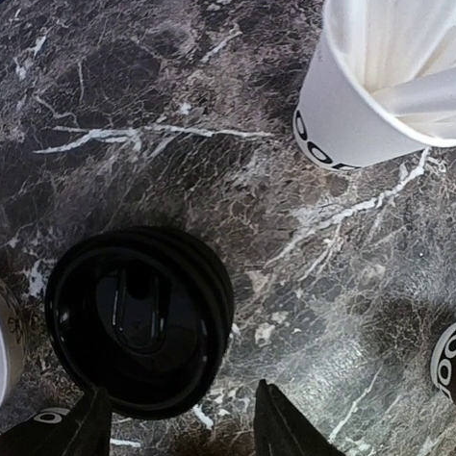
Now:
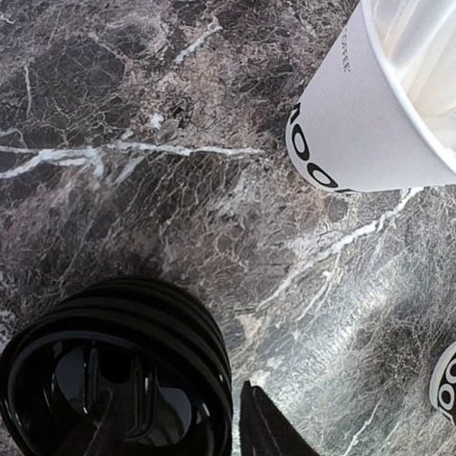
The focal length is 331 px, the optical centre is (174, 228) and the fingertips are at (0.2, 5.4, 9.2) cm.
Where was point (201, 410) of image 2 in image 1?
[200, 329]
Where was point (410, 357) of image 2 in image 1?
[410, 330]
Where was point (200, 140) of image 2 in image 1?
[220, 125]
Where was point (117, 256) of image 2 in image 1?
[149, 215]
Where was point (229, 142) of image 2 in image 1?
[244, 127]
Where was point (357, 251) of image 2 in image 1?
[356, 224]
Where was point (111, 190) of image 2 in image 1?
[146, 162]
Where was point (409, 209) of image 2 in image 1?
[408, 190]
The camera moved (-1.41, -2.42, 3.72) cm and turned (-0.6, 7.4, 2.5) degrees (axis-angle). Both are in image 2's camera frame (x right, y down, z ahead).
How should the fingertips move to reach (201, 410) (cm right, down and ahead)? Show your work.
In image 1: (200, 329)
Lens distortion: too large to triangulate
Estimated depth ~ 10.0 cm
Right of the camera ~ 0.9 cm
Down from the camera ~ 6.2 cm
From the fingertips = (right, down, depth) - fingertips = (0.9, 6.2, 10.0) - (0.2, 5.4, 9.2) = (0.7, 0.8, 0.8) cm
Between the fingers? maybe
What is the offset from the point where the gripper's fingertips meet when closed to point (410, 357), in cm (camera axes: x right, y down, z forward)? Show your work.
In image 1: (410, 330)
Lens distortion: too large to triangulate
Estimated depth ~ 17.9 cm
Right of the camera ~ 16.6 cm
Down from the camera ~ 9.1 cm
From the fingertips = (right, down, depth) - fingertips = (16.6, 9.1, 17.9) - (0.2, 5.4, 9.2) = (16.4, 3.7, 8.7) cm
Between the fingers? no
